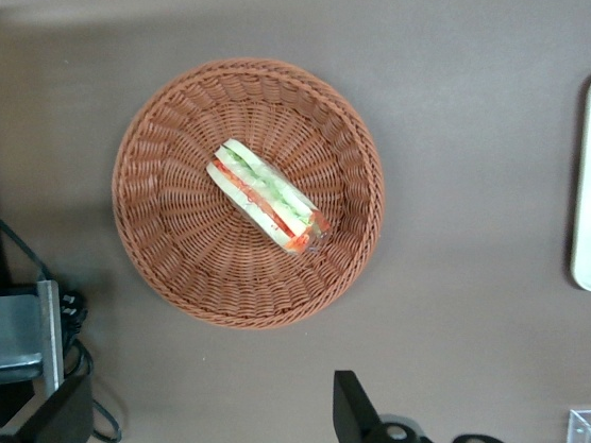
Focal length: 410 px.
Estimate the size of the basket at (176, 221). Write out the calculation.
Actual span ≈ 29.2 cm
Edge pixels: (112, 194), (384, 194)
Span in pixels = 384 - 112 = 272 px
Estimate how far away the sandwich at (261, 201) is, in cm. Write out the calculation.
Actual span ≈ 5.0 cm
Edge pixels: (248, 216), (283, 178)
Span in pixels = √((283 - 248)² + (216 - 178)²) = 52 px
Distance = focal length · actual span / span in pixels = 410 · 5.0 / 52 = 39.4 cm
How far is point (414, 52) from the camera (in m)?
0.453
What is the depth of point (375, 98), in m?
0.466
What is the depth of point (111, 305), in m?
0.538
